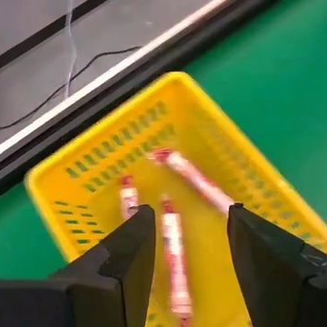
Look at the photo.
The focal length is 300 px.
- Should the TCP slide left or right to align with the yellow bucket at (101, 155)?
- left
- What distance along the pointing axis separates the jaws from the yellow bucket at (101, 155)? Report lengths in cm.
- 8.2 cm
